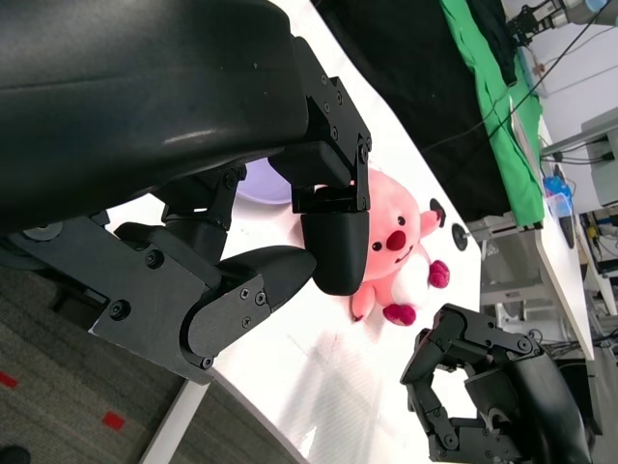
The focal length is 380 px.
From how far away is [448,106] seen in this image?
0.92 meters

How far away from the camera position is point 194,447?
95.8 centimetres

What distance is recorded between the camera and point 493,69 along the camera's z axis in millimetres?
944

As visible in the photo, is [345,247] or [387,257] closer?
[345,247]

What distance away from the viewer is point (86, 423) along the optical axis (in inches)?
32.12

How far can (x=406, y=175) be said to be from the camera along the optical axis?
2.181 feet

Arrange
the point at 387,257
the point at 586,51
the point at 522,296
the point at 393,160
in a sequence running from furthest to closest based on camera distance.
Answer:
the point at 586,51
the point at 522,296
the point at 393,160
the point at 387,257

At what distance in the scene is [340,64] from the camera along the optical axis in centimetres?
58.6

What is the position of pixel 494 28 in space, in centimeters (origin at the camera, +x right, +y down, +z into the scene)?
(47.5, -53.6, 99.7)

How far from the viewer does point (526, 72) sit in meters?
1.26

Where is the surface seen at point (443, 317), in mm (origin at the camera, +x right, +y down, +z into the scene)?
(91, 60, 269)

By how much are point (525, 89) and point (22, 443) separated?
1.59m

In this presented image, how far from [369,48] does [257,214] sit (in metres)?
0.68

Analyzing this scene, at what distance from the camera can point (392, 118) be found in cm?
68.5

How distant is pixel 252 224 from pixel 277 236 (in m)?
0.03

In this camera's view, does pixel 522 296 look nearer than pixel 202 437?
No

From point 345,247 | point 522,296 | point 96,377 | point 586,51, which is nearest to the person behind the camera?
point 345,247

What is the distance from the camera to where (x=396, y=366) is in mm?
489

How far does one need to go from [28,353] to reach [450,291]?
33.21 inches

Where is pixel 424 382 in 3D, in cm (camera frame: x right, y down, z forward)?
(7.8, 10.7, 27.1)

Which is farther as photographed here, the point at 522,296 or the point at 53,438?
the point at 522,296

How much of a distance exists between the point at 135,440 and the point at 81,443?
116 mm

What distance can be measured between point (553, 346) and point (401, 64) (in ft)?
7.91
